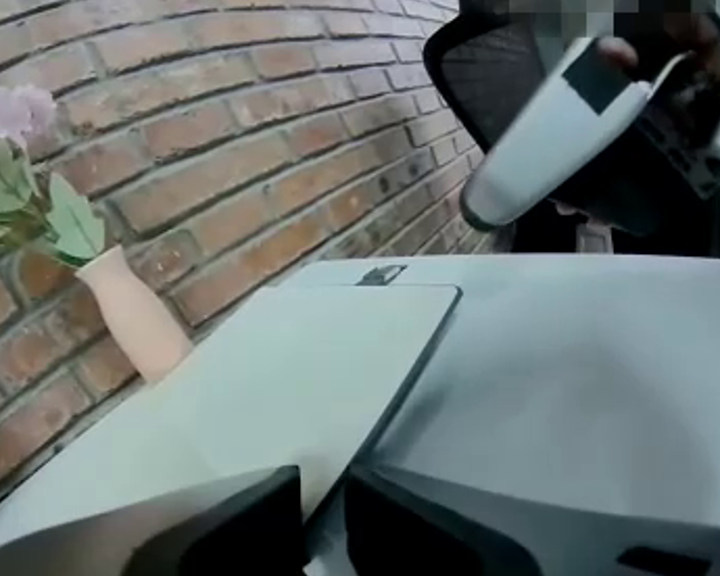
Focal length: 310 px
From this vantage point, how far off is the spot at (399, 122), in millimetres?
583 mm.
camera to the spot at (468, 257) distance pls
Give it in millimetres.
271 mm.
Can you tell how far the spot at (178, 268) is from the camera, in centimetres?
30.8 cm.
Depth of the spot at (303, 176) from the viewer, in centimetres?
42.8 cm.
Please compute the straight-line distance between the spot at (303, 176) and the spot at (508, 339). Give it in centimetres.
35.7 cm.
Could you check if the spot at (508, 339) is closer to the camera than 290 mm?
Yes.
